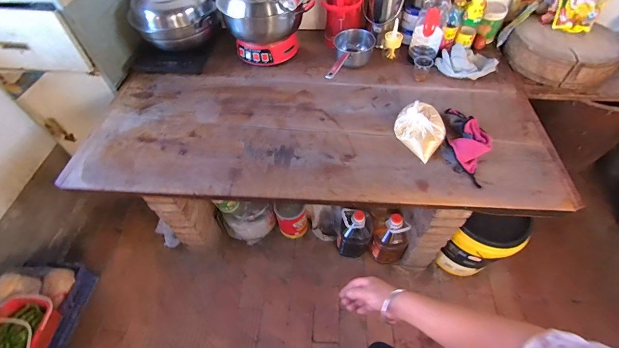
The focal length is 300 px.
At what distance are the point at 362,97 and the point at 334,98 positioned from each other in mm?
110

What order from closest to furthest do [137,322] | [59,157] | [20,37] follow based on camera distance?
[20,37]
[137,322]
[59,157]

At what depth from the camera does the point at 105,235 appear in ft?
5.293

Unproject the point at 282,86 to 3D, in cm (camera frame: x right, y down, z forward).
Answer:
(-10.7, -35.2, 120.6)

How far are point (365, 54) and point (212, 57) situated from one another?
659 mm

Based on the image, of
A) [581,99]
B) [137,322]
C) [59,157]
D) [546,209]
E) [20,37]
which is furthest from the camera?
[59,157]

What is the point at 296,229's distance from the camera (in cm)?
153.9

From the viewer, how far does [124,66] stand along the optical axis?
1.236m

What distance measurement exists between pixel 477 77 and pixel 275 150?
856mm

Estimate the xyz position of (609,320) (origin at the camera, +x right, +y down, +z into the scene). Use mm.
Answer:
(1364, 668, 1370)

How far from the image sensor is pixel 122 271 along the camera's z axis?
156.3 centimetres

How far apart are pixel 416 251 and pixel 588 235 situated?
1016mm

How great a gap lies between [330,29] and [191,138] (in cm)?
77.5

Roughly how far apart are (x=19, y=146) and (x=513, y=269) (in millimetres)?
2408

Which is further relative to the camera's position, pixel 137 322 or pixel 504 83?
pixel 137 322

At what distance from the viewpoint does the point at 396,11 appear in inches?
49.59

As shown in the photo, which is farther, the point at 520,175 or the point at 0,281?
the point at 0,281

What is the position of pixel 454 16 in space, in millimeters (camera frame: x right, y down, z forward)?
(582, -629, 1205)

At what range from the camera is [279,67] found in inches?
50.84

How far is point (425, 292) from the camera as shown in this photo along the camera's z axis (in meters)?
1.452

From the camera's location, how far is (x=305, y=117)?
108.3 centimetres

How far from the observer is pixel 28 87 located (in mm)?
1250

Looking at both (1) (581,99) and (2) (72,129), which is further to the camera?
(2) (72,129)
